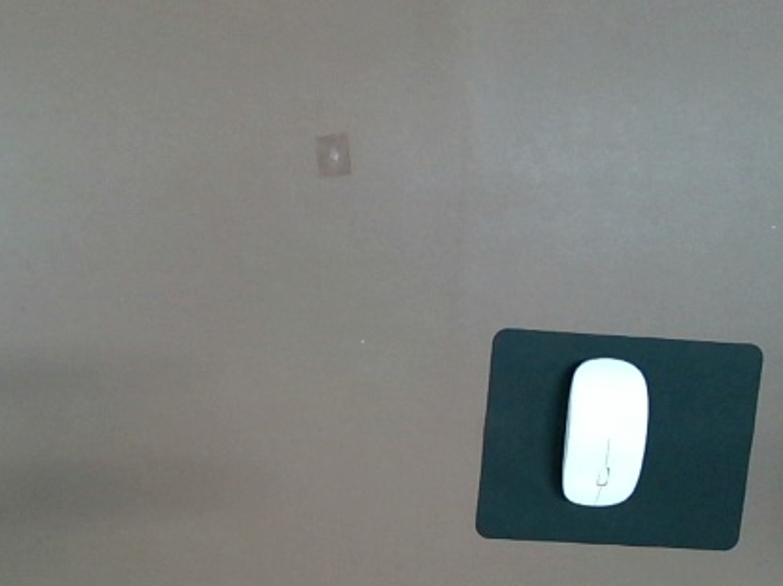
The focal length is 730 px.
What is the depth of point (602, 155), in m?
0.531
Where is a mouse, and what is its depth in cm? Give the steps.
Pixel: (608, 392)
Edges: (599, 505), (613, 358)
Span in pixels = sqrt((613 - 599)^2 + (505 - 358)^2) = 148 px
Real span ≈ 11.0 cm
Depth = focal length * real span / span in pixels = 730 * 11.0 / 148 = 54.3 cm
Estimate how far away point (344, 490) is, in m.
0.558
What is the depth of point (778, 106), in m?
0.530
